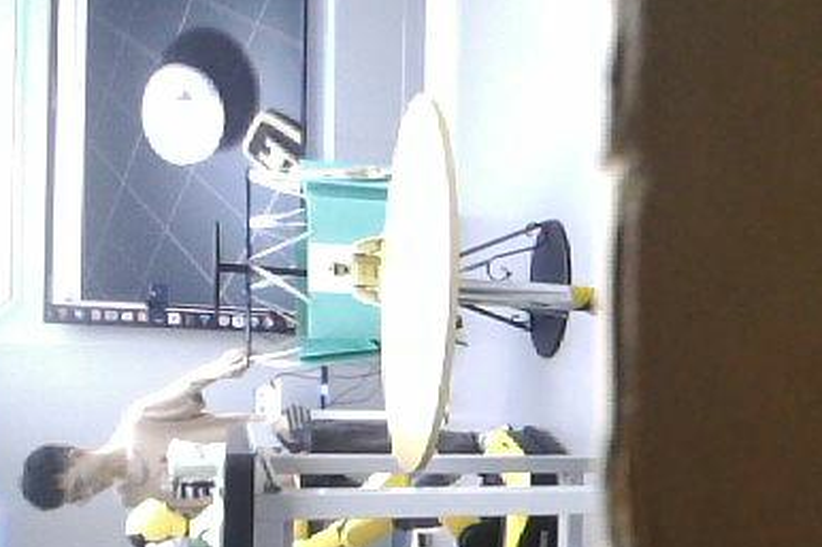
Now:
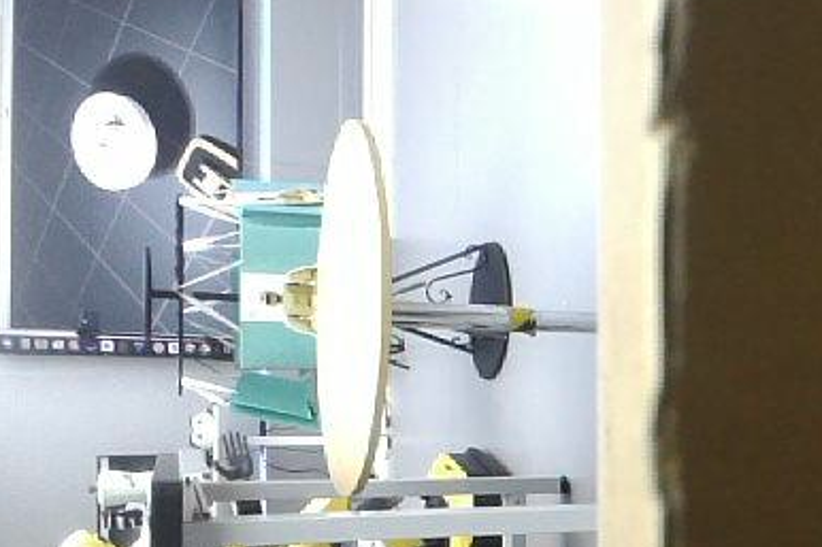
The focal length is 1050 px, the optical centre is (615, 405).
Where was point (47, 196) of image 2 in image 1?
[118, 170]
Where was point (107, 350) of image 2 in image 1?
[174, 322]
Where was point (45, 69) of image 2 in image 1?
[117, 42]
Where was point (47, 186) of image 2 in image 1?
[118, 160]
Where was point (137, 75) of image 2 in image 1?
[206, 48]
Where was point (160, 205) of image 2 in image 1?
[228, 179]
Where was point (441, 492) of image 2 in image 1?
[499, 470]
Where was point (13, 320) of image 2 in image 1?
[84, 291]
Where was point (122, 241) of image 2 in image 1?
[190, 215]
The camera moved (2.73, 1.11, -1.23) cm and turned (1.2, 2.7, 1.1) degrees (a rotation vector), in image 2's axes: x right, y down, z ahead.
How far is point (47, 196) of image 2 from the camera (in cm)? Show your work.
In image 1: (118, 170)
Lens distortion: small
Without the rotation = (118, 170) rotated by (-1.2, -2.7, -1.1) degrees = (54, 198)
Disparity in x = 54 − 47 = 7 px, too small to triangulate
Estimated depth ≈ 455.8 cm
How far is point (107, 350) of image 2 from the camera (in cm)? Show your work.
In image 1: (174, 322)
Lens distortion: small
Without the rotation = (174, 322) rotated by (-1.2, -2.7, -1.1) degrees = (114, 352)
Disparity in x = 114 − 107 = 7 px, too small to triangulate
Estimated depth ≈ 460.8 cm
